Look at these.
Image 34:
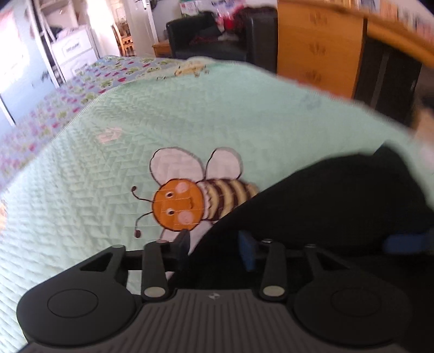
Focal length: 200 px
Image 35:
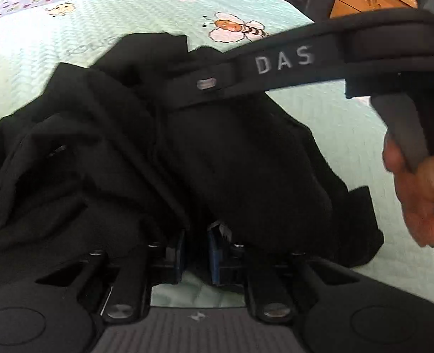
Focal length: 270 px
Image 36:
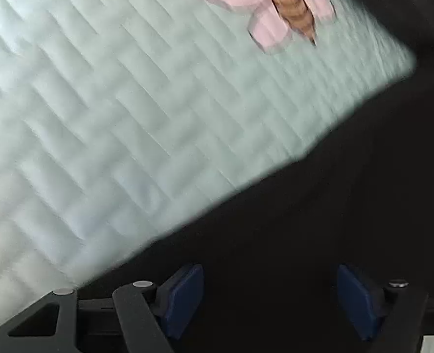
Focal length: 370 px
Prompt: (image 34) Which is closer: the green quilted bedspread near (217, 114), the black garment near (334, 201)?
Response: The black garment is nearer the lens.

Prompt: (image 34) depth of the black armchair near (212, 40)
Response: Roughly 1067 millimetres from the viewpoint.

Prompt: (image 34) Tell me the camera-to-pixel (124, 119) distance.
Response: The camera is 326 millimetres from pixel (124, 119).

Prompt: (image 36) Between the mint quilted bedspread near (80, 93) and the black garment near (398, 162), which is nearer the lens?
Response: Closer: the mint quilted bedspread

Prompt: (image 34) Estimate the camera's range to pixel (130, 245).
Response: I'd estimate 181 millimetres.

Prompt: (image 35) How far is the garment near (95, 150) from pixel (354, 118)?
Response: Estimated: 323 millimetres.

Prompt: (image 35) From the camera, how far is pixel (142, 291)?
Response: It's roughly 67 millimetres from the lens.

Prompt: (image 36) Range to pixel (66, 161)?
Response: Roughly 155 millimetres from the viewpoint.

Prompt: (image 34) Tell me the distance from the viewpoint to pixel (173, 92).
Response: Roughly 359 millimetres.

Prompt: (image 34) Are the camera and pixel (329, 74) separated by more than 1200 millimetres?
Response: no

